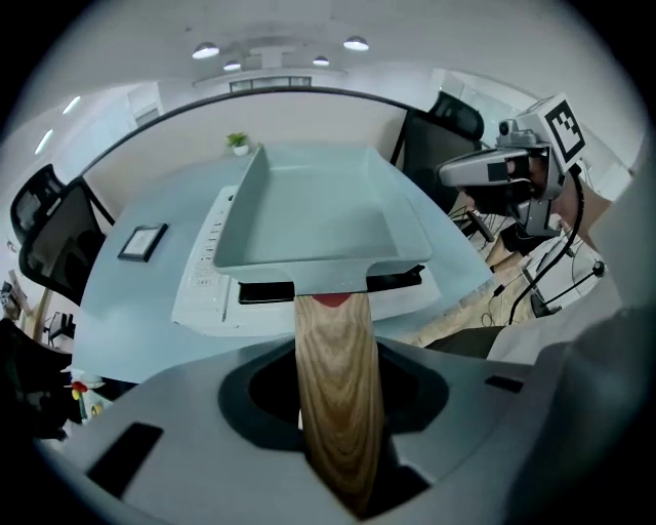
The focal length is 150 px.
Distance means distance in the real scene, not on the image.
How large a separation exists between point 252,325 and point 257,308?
2.0cm

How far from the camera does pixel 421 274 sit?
0.632 ft

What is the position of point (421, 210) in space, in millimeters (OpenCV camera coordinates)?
(277, -152, 422)

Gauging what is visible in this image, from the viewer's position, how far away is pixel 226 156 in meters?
0.537

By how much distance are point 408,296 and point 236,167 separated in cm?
65.7

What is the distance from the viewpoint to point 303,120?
21.43 inches

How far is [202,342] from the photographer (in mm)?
176

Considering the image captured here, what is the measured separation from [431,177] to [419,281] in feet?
2.982

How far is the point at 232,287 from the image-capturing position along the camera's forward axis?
0.487ft

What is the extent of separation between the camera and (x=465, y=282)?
0.290 metres

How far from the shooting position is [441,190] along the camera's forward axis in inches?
31.66

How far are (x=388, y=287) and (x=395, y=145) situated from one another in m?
0.975

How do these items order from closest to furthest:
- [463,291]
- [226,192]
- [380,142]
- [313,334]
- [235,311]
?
1. [313,334]
2. [235,311]
3. [226,192]
4. [463,291]
5. [380,142]

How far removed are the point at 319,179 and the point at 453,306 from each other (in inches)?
13.31

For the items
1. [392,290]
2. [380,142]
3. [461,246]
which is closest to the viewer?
[392,290]

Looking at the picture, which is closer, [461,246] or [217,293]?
[217,293]

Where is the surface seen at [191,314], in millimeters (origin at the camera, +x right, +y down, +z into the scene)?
(-154, 60, 132)

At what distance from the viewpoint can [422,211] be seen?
0.421 metres

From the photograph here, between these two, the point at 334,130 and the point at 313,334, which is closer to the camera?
the point at 313,334

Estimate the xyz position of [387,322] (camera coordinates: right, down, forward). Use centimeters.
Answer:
(9.0, 9.9, 22.8)

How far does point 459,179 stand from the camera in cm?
12.9

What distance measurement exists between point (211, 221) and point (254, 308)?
16.1 centimetres

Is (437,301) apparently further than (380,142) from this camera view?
No
